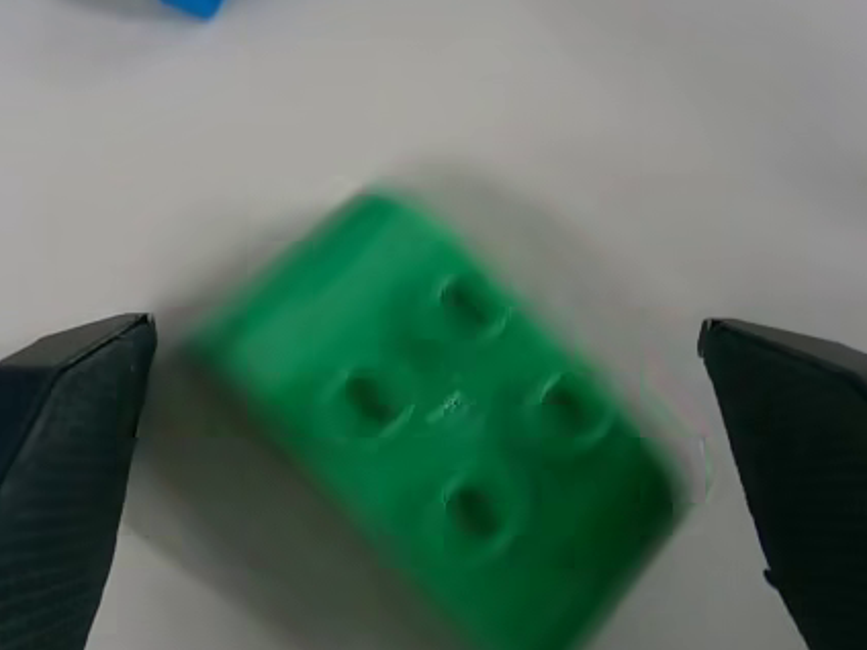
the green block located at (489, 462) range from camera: 9.2cm
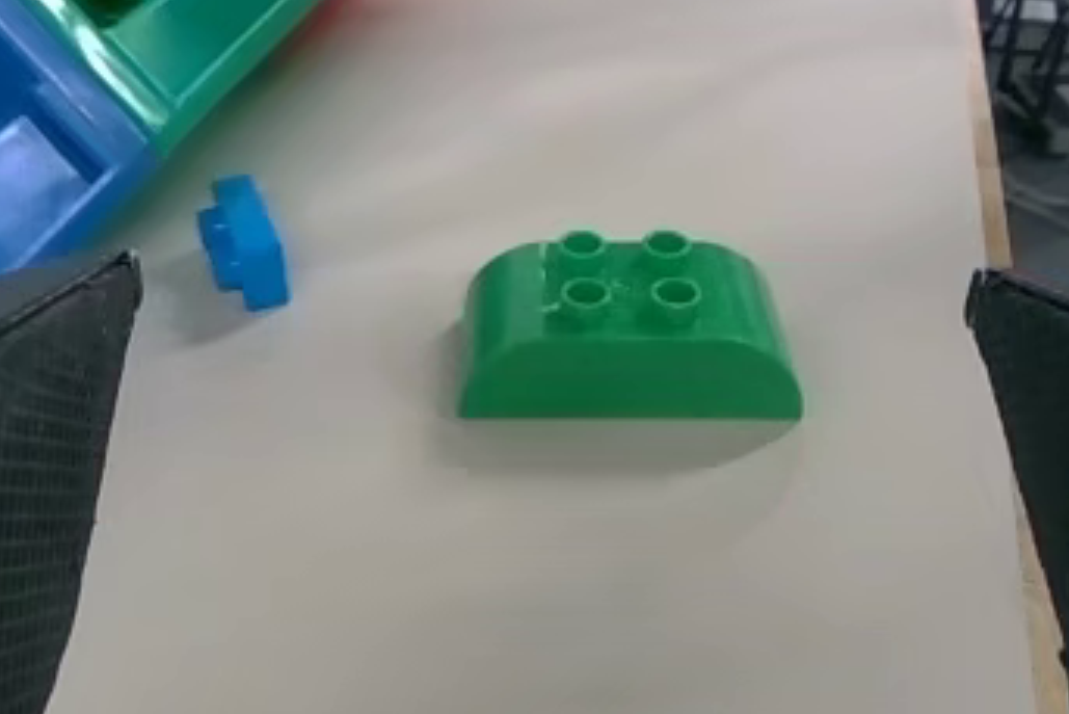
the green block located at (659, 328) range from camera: 22.1cm
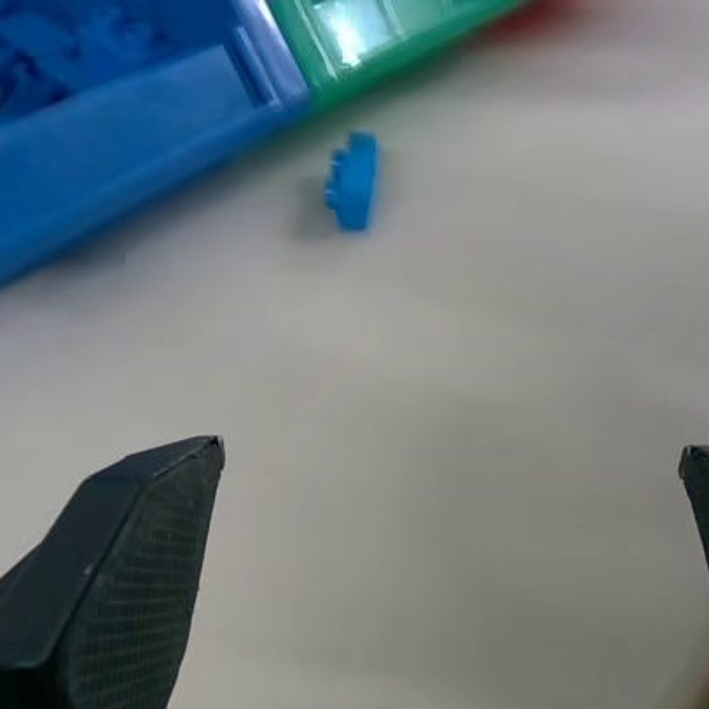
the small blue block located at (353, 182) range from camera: 21.8cm
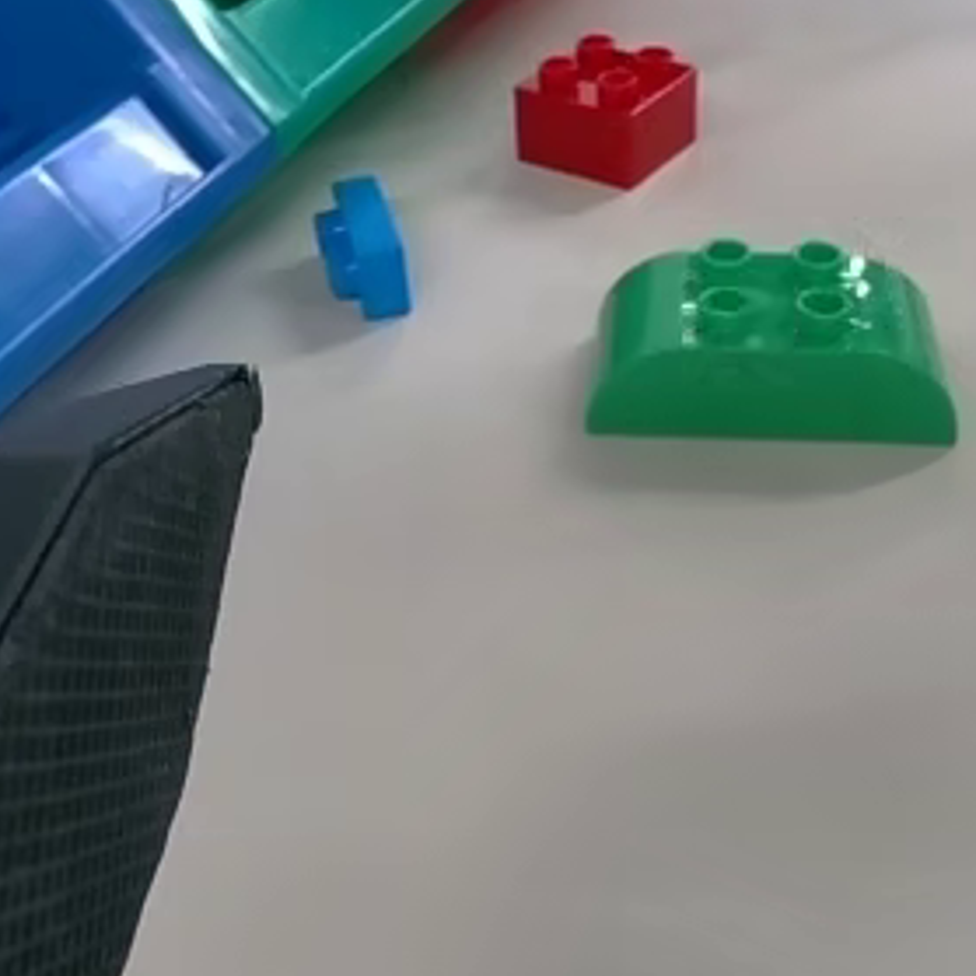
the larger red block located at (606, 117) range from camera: 31.3cm
